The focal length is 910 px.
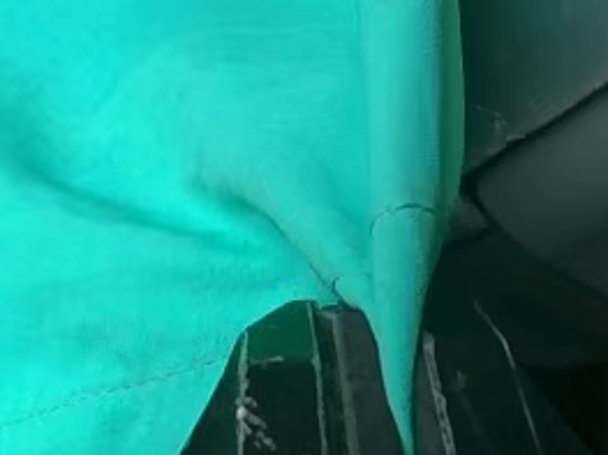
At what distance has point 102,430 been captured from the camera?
10.9cm

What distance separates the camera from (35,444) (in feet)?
0.361

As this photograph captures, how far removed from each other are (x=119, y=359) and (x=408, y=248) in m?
0.047

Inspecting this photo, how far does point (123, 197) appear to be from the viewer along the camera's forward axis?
12.2 centimetres

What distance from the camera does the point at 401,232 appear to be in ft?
0.264

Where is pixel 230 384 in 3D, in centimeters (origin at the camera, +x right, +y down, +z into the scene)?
(-0.6, 1.2, 7.1)

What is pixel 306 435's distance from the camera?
6.6cm

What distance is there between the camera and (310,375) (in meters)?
0.072

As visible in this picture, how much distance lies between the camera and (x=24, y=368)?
11.3 cm

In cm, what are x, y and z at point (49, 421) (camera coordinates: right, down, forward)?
(-3.1, 2.4, 11.0)

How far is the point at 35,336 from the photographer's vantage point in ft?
0.375

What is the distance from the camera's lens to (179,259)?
4.47 inches

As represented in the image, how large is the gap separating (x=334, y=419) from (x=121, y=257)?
55 millimetres

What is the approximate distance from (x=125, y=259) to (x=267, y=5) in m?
0.041

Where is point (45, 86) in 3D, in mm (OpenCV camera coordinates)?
(-38, -21, 134)

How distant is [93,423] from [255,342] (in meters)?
0.043
